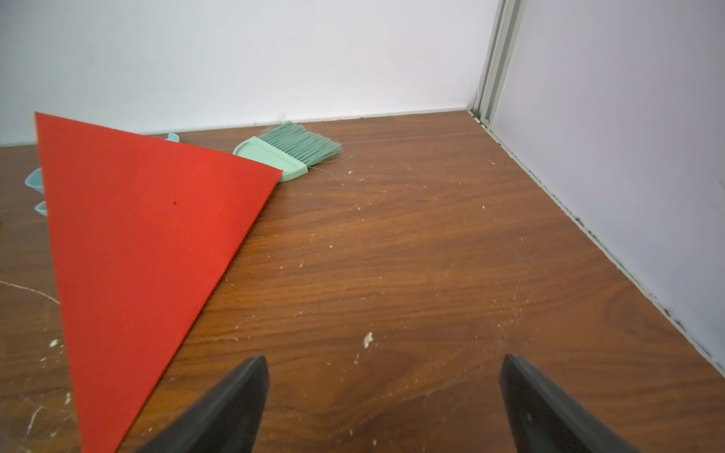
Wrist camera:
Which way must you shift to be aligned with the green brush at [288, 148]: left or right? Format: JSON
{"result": "left"}
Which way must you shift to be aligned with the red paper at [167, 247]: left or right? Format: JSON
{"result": "left"}
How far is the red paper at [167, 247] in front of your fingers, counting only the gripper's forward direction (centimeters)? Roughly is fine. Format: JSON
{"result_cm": 12}
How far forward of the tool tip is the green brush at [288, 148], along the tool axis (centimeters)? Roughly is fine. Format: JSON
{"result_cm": 32}
